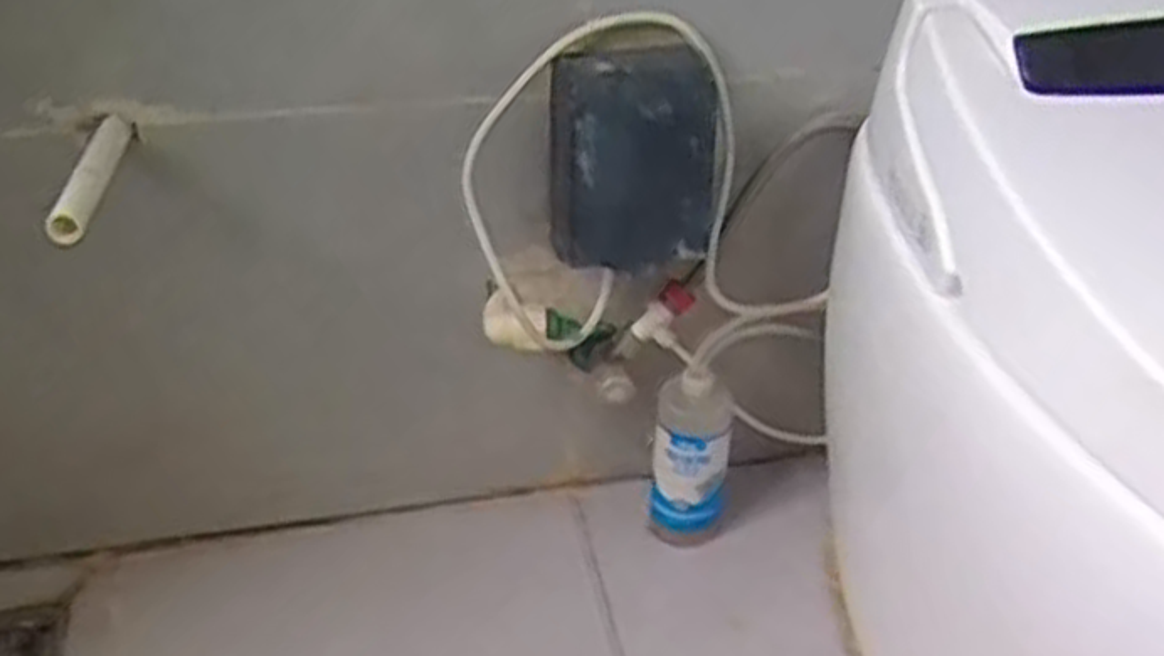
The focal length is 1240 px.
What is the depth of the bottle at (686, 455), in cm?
107.4
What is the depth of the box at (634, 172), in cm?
90.8
